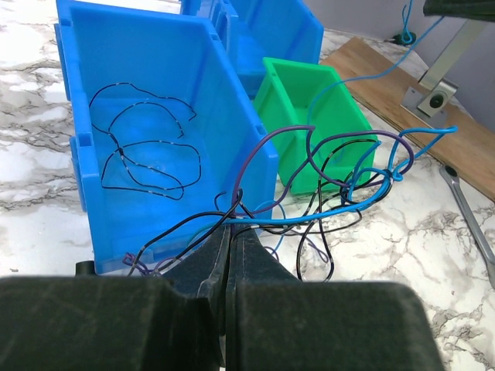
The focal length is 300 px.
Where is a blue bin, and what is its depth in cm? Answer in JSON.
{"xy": [171, 54], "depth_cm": 35.1}
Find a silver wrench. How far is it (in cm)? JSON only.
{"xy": [449, 174], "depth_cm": 52.9}
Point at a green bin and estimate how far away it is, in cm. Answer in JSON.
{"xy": [291, 85], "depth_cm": 44.4}
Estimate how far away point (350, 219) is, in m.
0.402
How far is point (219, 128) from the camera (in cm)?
33.3
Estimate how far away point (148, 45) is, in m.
0.332
